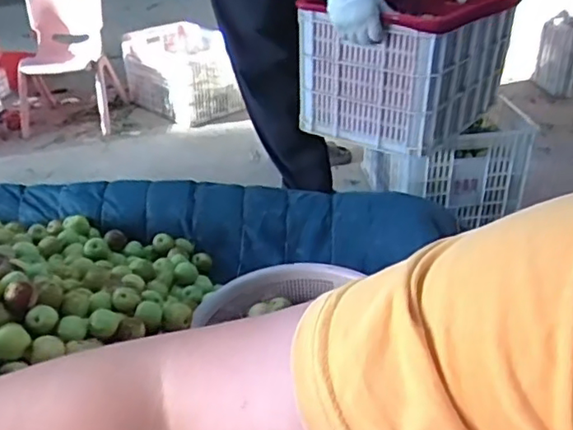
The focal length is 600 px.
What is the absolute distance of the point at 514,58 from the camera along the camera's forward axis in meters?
2.543

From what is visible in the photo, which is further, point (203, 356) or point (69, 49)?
point (69, 49)

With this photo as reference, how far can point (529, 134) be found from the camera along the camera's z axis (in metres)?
1.498

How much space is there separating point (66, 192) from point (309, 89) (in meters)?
0.663

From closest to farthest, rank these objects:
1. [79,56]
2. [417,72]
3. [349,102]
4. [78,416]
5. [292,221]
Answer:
[78,416]
[292,221]
[417,72]
[349,102]
[79,56]

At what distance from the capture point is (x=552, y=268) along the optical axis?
22.0cm

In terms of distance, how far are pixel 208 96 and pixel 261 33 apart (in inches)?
35.64

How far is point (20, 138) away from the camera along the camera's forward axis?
6.941ft

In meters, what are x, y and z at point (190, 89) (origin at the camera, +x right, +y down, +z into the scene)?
(-0.345, -0.452, 2.182)

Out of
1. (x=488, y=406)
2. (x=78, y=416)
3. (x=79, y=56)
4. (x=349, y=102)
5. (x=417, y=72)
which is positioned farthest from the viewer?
(x=79, y=56)

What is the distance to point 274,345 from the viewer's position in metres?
0.288

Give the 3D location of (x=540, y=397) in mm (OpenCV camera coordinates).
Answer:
(94, 68, 223)

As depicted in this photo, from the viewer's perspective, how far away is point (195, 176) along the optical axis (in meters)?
2.028

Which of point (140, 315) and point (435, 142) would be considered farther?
point (435, 142)

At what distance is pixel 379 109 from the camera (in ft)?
4.379

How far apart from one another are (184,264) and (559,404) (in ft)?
2.071

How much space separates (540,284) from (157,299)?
51.5 cm

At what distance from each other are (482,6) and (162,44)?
4.548 feet

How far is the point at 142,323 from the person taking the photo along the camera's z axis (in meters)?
0.634

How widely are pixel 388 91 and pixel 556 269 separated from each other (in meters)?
1.134

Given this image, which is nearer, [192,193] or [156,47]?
[192,193]

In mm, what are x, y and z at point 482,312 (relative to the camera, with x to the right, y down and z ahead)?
(75, 37, 229)

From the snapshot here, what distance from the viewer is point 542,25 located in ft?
8.262
